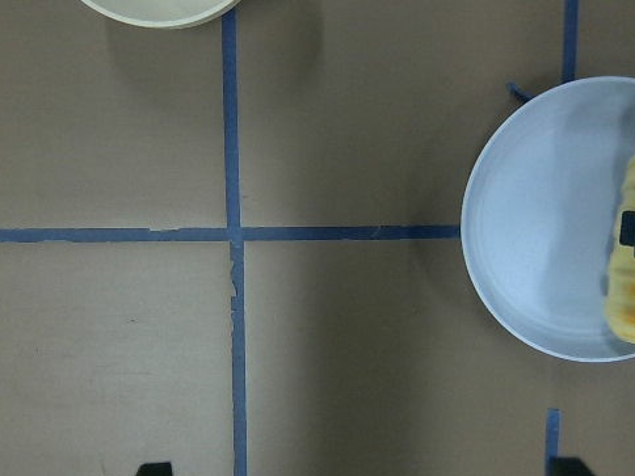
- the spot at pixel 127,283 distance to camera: 45.1 cm
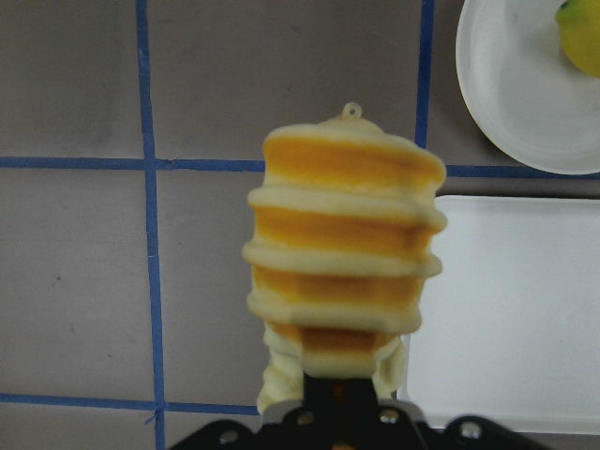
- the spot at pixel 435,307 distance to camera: 39.9 cm
